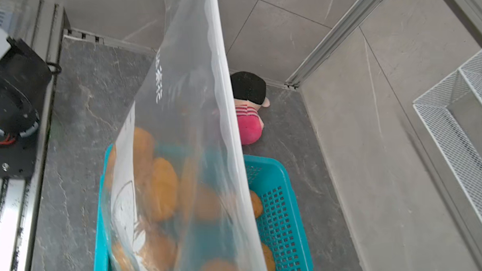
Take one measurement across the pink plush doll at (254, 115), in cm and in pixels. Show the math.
Actual span ≈ 15.9 cm
Opposite edges: (247, 72), (258, 139)
Apparent span = √((258 − 247)² + (139 − 72)²) = 68 px
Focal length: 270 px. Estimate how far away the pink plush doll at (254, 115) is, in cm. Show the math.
Depth = focal length × actual span / apparent span = 270 × 15.9 / 68 = 63.1 cm
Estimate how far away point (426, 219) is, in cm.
57.1
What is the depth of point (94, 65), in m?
0.59
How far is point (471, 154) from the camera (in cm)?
49.3
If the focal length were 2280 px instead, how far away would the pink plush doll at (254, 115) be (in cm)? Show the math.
Depth = focal length × actual span / apparent span = 2280 × 15.9 / 68 = 533.1 cm
